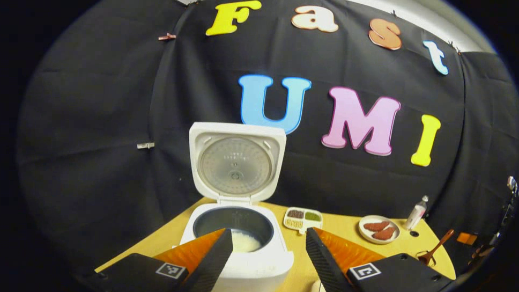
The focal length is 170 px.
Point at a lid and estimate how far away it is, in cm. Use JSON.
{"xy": [236, 150], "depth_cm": 42.0}
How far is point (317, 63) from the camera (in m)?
0.651
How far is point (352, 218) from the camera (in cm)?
65.4
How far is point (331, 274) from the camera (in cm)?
7.1
